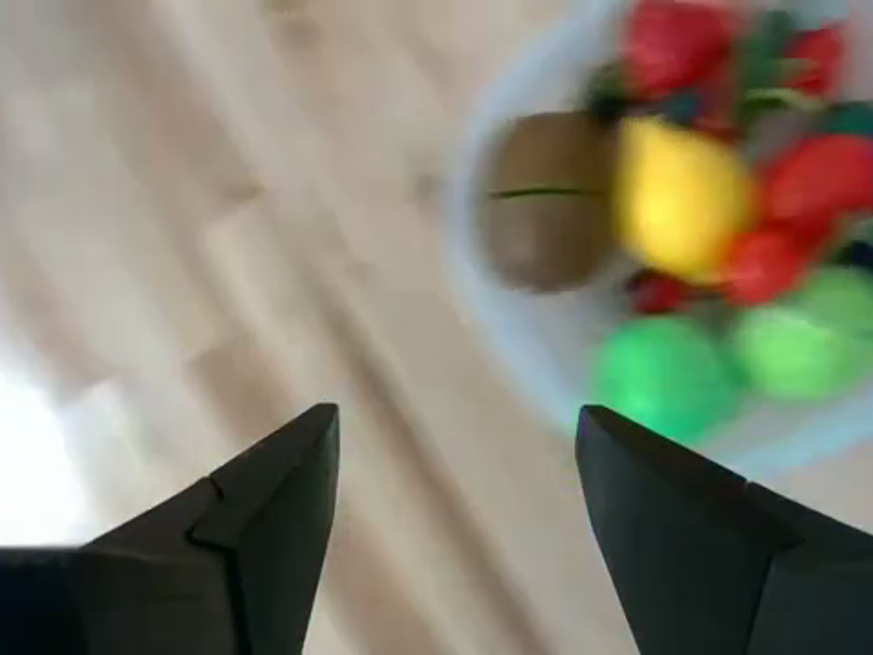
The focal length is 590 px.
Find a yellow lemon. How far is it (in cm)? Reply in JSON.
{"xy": [682, 191], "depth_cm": 19.1}
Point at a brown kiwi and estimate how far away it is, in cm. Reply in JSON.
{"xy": [546, 230], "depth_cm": 20.1}
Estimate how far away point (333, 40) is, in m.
0.253
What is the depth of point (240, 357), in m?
0.276
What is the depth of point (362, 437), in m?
0.266
